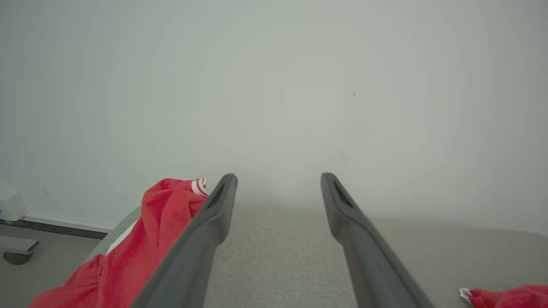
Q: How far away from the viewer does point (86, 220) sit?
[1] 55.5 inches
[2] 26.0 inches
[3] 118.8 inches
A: [2] 26.0 inches
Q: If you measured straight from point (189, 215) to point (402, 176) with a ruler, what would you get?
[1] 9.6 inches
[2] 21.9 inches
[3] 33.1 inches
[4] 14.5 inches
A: [2] 21.9 inches
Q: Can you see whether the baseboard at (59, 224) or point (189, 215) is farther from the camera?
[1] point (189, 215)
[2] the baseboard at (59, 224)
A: [2] the baseboard at (59, 224)
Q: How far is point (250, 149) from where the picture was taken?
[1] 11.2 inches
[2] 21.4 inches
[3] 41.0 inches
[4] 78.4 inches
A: [2] 21.4 inches
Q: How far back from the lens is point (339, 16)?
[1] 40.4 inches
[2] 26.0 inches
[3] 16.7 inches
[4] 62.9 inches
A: [3] 16.7 inches
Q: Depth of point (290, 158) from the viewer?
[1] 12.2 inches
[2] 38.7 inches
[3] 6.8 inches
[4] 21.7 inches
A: [4] 21.7 inches
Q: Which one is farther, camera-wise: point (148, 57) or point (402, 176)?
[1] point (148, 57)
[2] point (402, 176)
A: [2] point (402, 176)
